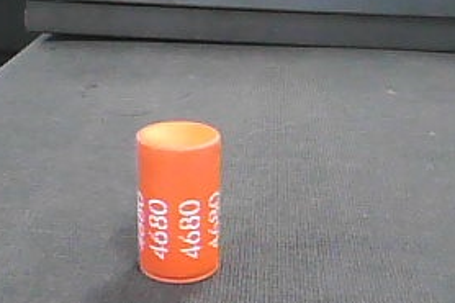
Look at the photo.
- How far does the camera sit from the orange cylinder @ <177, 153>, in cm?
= 41.2
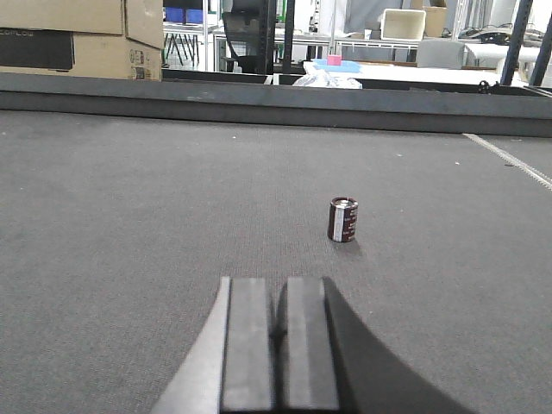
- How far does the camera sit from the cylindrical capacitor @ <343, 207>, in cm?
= 44.5
